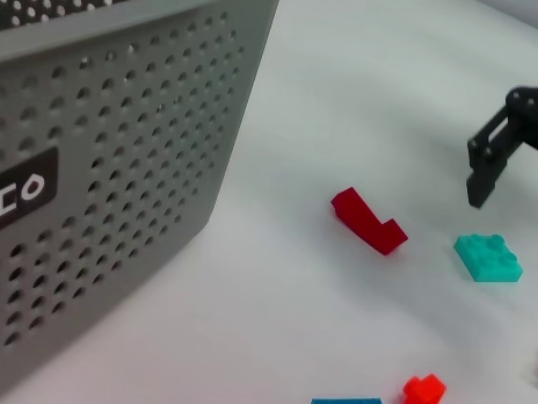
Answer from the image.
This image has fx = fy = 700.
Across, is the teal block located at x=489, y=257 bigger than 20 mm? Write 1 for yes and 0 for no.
1
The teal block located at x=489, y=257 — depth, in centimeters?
Close to 43.0 cm.
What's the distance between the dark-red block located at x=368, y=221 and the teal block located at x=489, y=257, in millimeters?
It comes to 78 mm.
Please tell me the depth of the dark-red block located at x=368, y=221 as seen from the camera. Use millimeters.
It's roughly 421 mm from the lens.
